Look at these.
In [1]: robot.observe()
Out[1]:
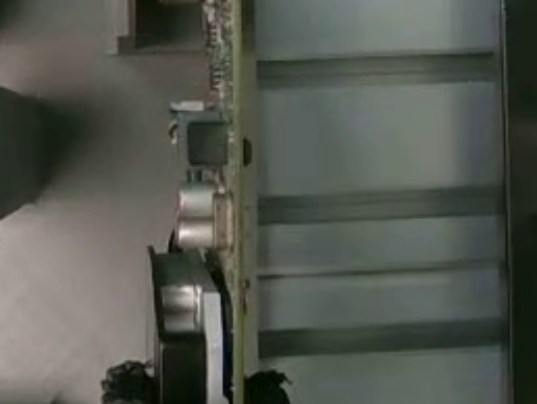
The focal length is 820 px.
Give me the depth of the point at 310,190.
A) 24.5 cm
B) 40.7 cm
A
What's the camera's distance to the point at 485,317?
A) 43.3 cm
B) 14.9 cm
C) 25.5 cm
C
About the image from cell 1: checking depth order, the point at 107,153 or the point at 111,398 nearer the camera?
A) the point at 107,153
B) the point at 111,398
B
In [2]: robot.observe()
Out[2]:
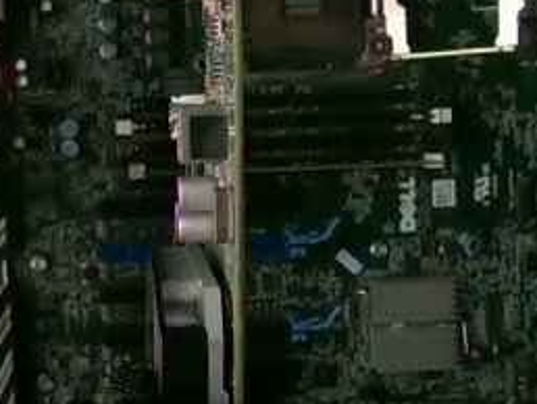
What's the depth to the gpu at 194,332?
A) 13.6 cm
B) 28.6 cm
A
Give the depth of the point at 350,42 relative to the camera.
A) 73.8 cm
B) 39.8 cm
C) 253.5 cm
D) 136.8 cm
B
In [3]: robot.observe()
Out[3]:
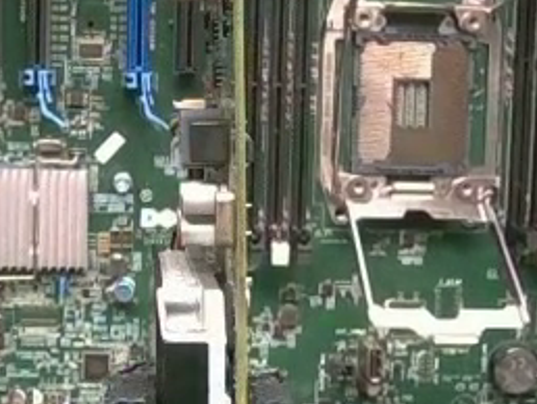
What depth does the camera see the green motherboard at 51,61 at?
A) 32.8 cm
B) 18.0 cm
A
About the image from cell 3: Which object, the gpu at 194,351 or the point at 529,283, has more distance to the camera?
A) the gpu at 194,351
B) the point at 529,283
B
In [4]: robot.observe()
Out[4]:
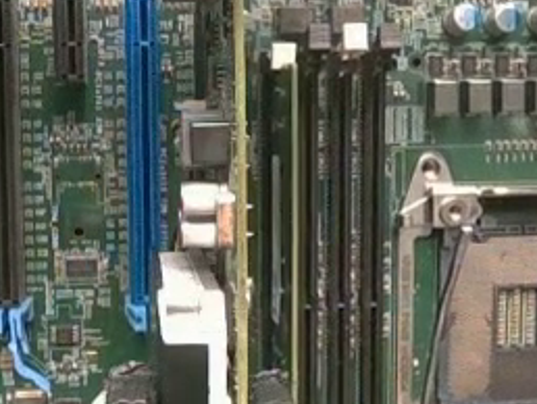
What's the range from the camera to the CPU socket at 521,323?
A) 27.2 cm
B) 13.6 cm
A
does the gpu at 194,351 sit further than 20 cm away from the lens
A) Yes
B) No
B
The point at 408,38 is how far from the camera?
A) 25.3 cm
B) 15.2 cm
A
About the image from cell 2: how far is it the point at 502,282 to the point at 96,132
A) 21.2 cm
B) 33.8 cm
A
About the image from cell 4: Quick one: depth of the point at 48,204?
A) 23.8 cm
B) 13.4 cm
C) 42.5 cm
A
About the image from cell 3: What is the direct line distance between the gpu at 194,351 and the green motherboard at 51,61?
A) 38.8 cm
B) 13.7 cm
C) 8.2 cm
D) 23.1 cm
D
